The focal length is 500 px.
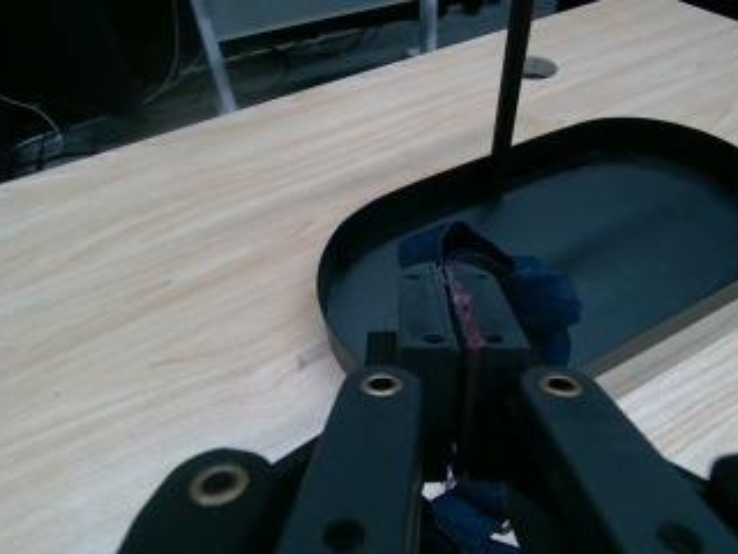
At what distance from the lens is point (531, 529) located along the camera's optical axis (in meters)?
0.068

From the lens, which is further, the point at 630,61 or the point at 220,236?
the point at 630,61

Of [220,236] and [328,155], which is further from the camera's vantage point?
[328,155]

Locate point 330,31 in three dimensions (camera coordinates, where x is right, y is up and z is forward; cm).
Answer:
(-15.2, 99.0, 202.1)

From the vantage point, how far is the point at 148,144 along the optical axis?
0.427 metres

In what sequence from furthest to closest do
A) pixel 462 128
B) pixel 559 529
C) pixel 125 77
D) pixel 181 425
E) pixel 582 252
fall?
pixel 125 77, pixel 462 128, pixel 582 252, pixel 181 425, pixel 559 529

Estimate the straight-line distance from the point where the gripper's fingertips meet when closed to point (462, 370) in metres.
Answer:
0.032

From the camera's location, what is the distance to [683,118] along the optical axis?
0.402 metres

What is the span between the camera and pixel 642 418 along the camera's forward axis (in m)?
0.234

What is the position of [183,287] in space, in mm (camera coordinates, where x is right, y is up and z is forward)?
(-114, -6, 314)

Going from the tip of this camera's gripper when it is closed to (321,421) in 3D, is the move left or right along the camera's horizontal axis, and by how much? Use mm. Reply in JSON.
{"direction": "left", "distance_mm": 38}

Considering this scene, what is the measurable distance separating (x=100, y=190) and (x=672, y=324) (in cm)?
39.5

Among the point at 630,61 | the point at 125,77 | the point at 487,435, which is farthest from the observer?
the point at 125,77

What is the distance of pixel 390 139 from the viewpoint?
16.09 inches

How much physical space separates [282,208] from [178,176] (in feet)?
0.316

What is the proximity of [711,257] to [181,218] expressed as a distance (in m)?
0.350

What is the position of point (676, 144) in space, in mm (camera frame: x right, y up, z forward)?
(221, 95, 347)

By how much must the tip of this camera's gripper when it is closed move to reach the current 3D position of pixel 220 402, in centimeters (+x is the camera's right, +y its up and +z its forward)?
(-9.1, -5.7, 14.6)

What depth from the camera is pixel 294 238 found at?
1.107 feet

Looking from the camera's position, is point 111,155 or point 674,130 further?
point 111,155

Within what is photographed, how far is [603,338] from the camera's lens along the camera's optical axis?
0.869 feet

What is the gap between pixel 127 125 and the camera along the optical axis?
1704 mm

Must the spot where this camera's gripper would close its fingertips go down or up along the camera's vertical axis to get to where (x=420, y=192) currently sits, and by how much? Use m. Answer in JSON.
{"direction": "up", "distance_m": 0.062}

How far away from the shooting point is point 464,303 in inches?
3.69

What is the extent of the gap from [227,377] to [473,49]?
0.420m

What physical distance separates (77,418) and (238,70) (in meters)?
1.887

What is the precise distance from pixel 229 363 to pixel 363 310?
0.258ft
